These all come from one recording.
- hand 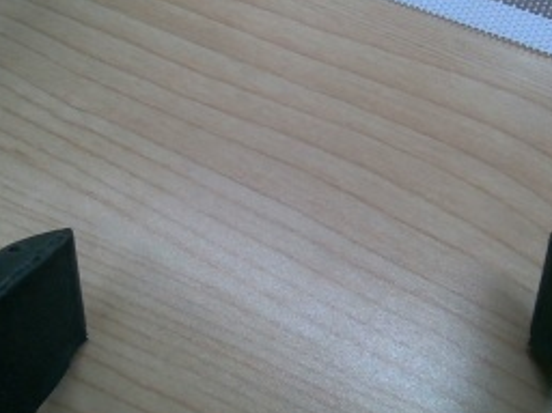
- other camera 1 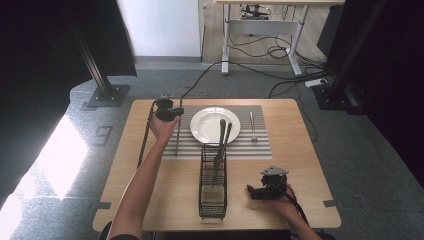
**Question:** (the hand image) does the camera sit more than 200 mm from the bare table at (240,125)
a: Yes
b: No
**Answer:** b

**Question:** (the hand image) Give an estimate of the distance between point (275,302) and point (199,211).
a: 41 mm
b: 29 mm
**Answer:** b

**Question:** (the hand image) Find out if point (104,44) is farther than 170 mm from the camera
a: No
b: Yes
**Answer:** a

